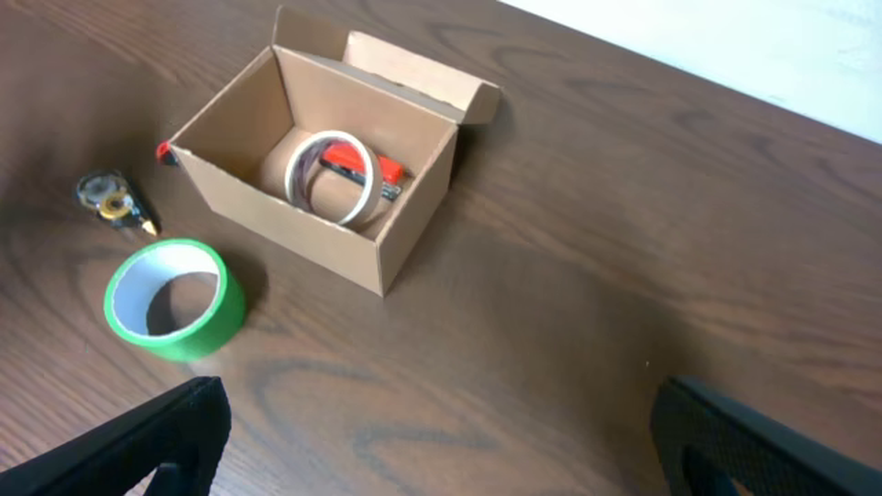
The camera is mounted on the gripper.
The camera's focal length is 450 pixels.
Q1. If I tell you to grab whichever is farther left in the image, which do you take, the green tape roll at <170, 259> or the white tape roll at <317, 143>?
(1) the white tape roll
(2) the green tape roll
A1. (2) the green tape roll

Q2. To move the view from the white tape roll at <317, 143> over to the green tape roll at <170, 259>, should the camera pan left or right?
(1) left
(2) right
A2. (1) left

